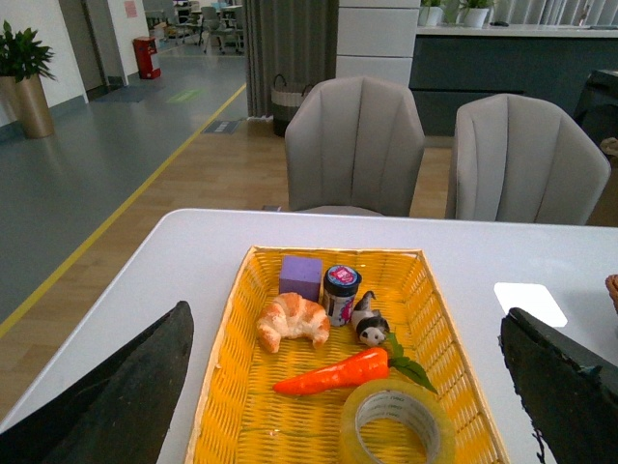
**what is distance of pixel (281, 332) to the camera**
48.7 centimetres

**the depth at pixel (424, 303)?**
53.3 centimetres

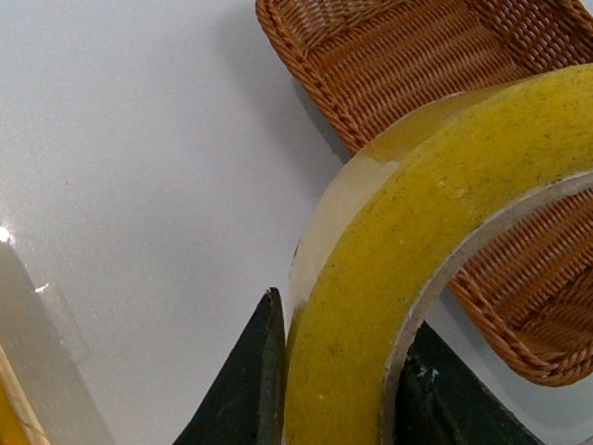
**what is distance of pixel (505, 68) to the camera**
45.9 centimetres

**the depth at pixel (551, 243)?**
40.3 centimetres

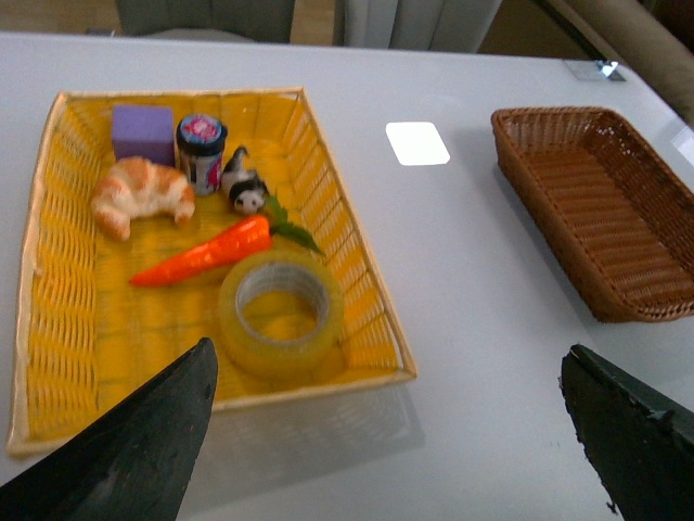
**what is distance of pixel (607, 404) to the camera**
8.4 centimetres

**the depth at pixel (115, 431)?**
6.9 centimetres

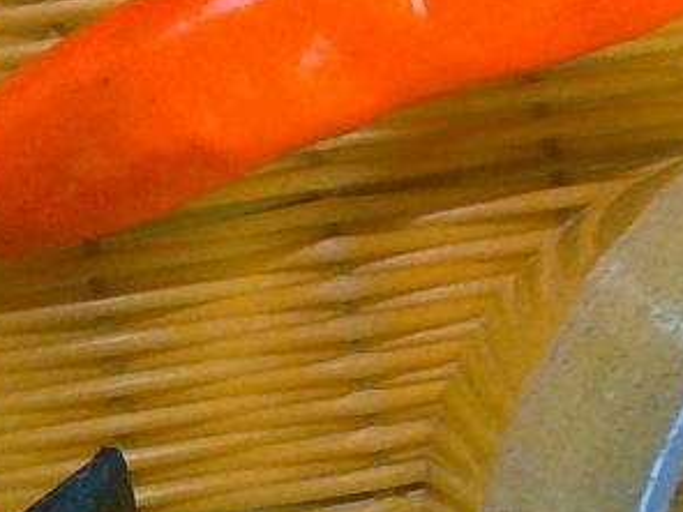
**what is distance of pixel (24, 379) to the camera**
13.2 centimetres

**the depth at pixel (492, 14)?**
10.9 centimetres

